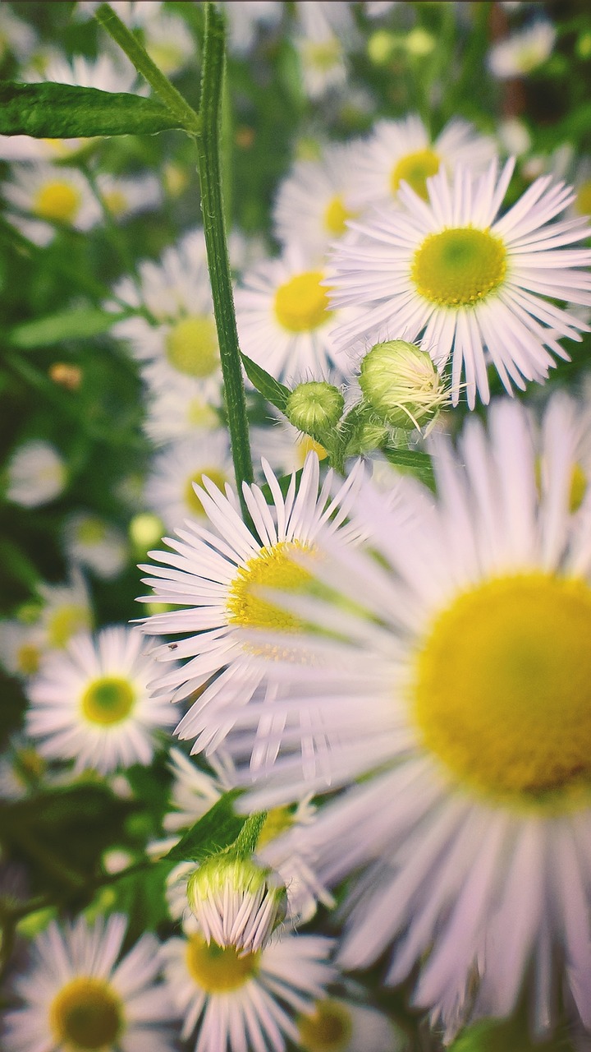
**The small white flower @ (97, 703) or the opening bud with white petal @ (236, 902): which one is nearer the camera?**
opening bud with white petal

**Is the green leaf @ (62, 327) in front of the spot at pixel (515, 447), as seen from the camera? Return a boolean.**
False

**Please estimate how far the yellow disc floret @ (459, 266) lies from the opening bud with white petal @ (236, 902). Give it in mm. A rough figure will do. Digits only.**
46

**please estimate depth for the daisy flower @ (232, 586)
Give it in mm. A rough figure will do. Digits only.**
68

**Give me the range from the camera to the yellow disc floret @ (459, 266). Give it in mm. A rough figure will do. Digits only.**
73

